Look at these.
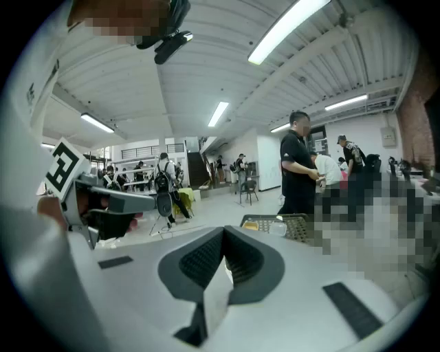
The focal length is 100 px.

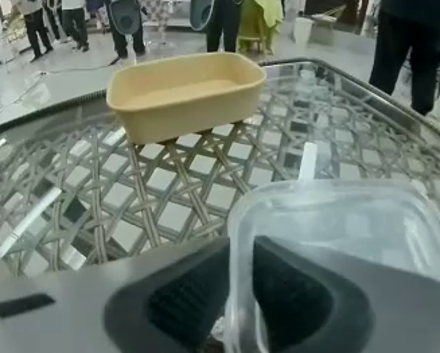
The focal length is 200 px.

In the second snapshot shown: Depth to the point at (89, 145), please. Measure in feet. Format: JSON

{"estimate_ft": 0.7}

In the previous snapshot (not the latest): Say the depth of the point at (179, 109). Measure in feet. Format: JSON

{"estimate_ft": 8.0}

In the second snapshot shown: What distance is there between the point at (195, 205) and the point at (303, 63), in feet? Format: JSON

{"estimate_ft": 1.2}

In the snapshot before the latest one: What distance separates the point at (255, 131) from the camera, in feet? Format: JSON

{"estimate_ft": 13.3}

